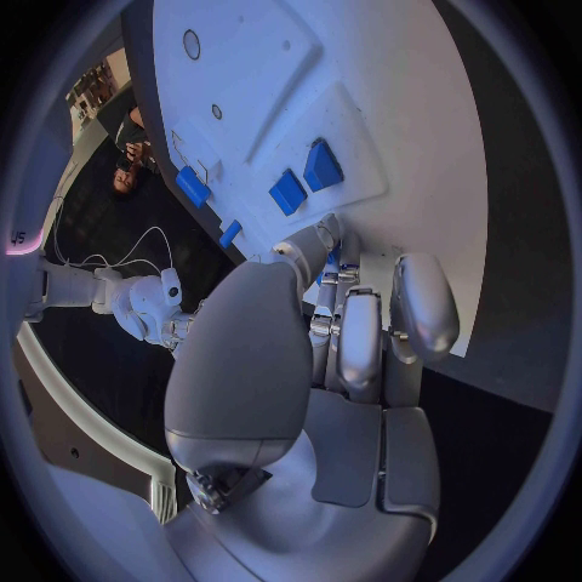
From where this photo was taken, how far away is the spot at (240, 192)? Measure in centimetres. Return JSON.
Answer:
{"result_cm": 18.6}
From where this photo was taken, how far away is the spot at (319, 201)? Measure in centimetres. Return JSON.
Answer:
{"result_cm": 11.0}
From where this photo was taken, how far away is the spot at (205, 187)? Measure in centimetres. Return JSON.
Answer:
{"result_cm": 23.4}
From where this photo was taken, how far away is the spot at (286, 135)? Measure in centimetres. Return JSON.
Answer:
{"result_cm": 8.6}
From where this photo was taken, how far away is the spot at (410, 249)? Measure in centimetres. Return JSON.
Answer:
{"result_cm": 9.1}
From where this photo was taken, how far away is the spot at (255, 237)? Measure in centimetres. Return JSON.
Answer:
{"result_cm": 24.5}
